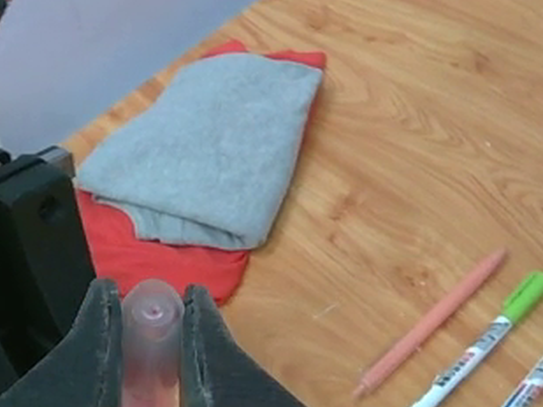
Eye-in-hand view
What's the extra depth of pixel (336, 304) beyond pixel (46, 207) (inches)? 12.6
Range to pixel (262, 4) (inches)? 31.2
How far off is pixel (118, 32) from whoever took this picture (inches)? 30.6
